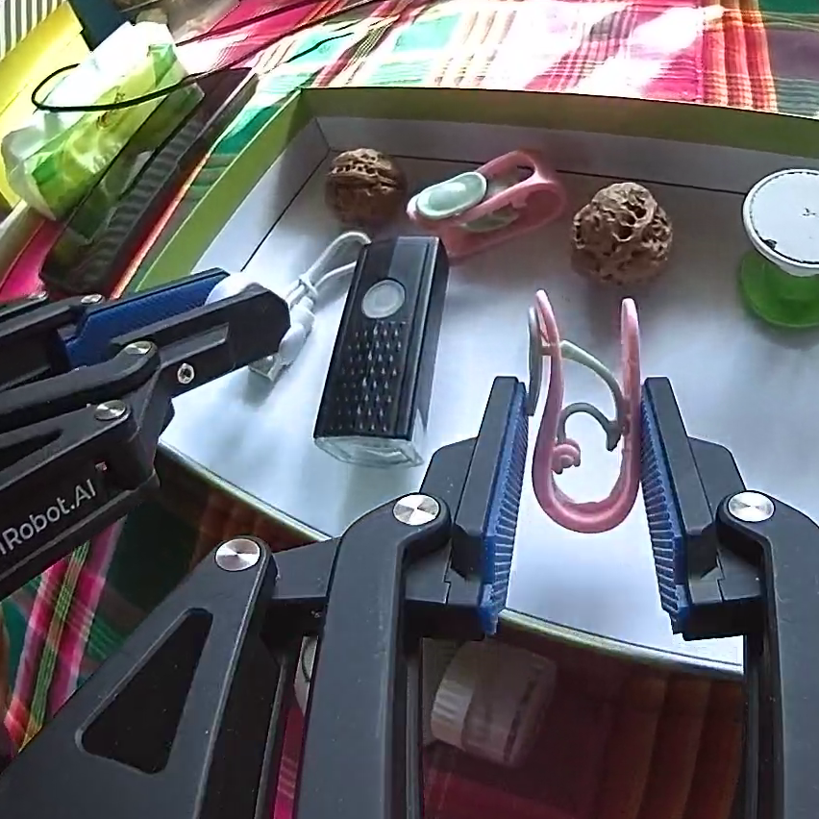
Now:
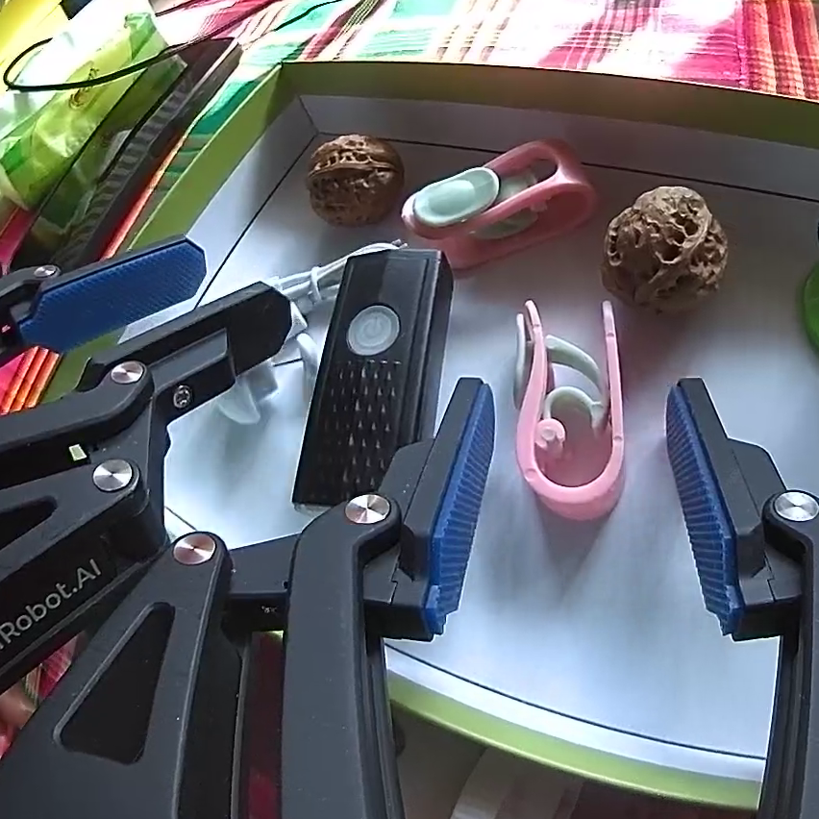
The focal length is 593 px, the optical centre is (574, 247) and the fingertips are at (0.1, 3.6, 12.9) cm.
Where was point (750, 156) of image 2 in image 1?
[699, 159]
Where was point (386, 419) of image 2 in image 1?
[393, 366]
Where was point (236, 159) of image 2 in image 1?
[260, 173]
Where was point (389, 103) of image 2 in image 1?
[393, 123]
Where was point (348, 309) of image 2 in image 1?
[363, 282]
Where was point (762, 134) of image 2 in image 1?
[708, 139]
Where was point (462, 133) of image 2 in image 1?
[456, 148]
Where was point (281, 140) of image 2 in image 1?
[299, 156]
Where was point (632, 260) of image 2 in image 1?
[594, 243]
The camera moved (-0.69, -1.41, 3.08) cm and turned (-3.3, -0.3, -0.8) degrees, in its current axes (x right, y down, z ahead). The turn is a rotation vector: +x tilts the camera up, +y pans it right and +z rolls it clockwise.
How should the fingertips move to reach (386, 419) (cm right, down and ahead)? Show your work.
Same point in image 1: (393, 366)
Lens distortion: significant, but it mostly cancels in the depth
Without the rotation = (393, 366) rotated by (3.3, 0.3, 0.8) degrees = (397, 328)
Parallax in y = 328 - 419 = -91 px
Pixels from centre = 328 - 247 = 81 px
Depth = (focal length * move down - pixels from centre * move ahead) / parallax = (593 * (-1.41) - 81 * 3.08) / (-91) = (-836.13 - 249.48) / (-91) = -1085.61 / (-91) = 11.9 cm
Right of the camera ≈ -4.0 cm
Down from the camera ≈ 3.7 cm
From the fingertips = (right, down, depth) - fingertips = (-4.0, 3.7, 11.9) - (0.1, 3.6, 12.9) = (-4.1, 0.1, -1.0) cm
If I closed now, would that point be between the fingertips? maybe
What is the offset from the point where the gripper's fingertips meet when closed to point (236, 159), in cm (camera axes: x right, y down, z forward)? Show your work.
Same point in image 1: (260, 173)
Lens distortion: too large to triangulate
Depth ≈ 17.2 cm
Right of the camera ≈ -11.2 cm
Down from the camera ≈ -2.9 cm
From the fingertips = (right, down, depth) - fingertips = (-11.2, -2.9, 17.2) - (0.1, 3.6, 12.9) = (-11.3, -6.5, 4.3) cm
If I closed now, would that point be between the fingertips? no
